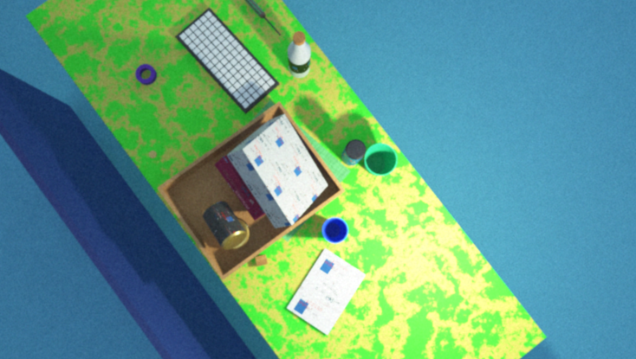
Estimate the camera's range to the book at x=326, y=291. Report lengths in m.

1.36

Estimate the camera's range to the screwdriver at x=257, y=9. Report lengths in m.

1.43

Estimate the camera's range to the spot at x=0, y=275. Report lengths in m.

1.96

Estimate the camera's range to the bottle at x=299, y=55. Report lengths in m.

1.27

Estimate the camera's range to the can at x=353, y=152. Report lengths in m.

1.28

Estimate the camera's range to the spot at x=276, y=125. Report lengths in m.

1.23

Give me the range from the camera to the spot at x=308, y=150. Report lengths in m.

1.40

